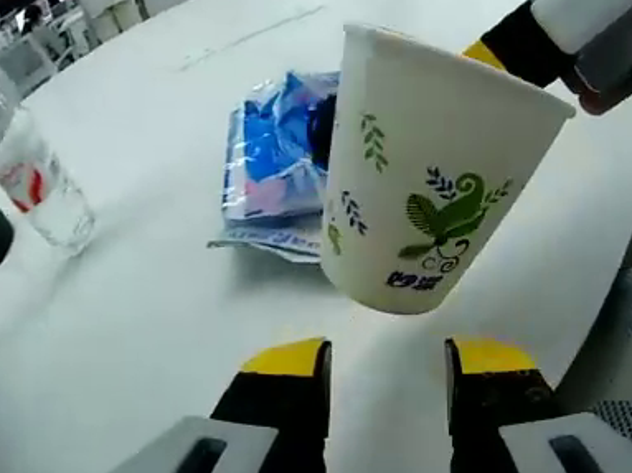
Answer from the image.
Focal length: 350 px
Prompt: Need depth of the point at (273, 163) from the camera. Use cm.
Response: 25.1

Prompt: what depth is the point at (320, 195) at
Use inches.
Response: 8.6

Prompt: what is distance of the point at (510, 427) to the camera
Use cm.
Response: 5.7

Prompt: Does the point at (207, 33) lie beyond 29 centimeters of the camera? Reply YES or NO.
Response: YES

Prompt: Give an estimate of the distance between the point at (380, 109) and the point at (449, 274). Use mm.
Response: 56

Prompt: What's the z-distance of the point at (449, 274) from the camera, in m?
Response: 0.102

